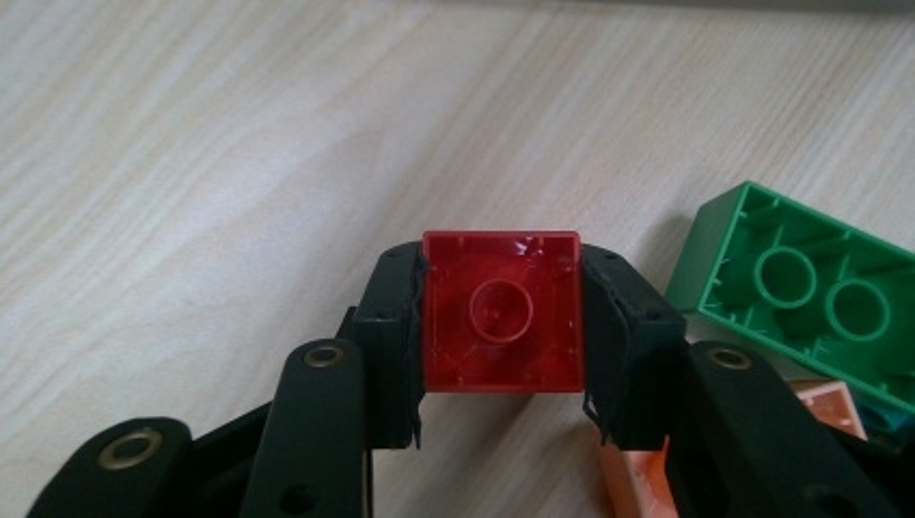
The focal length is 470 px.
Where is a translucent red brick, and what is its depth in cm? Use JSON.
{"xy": [499, 346], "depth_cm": 8.7}
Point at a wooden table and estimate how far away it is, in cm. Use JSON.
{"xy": [216, 162], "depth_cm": 12.6}
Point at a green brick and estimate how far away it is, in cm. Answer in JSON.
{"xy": [806, 292], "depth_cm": 9.9}
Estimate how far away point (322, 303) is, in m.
0.120
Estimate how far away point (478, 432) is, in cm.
11.5
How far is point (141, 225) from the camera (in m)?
0.123
